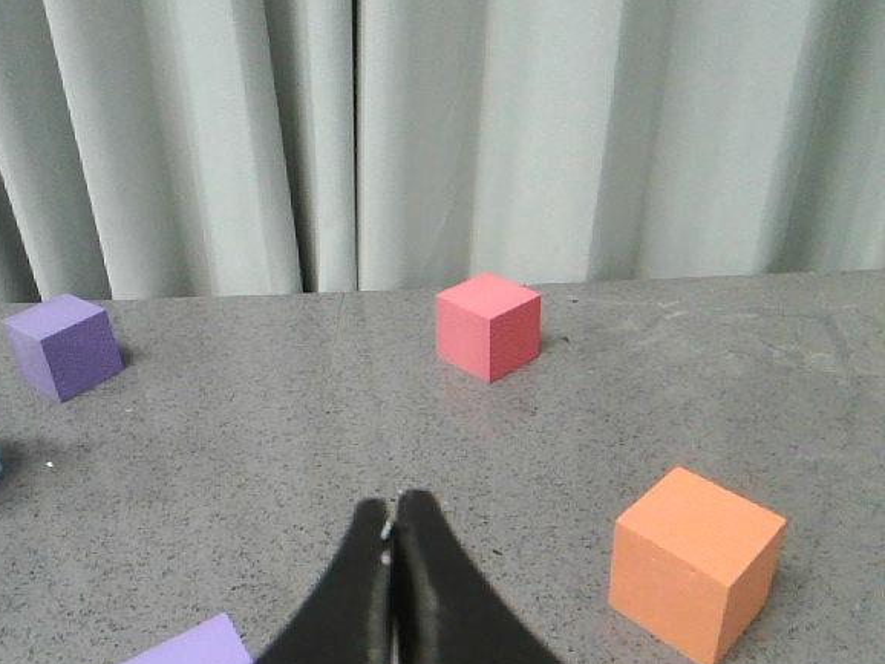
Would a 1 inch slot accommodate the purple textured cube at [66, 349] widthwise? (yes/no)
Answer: no
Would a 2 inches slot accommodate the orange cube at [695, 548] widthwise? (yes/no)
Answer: no
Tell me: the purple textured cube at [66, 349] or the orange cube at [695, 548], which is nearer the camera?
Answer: orange cube
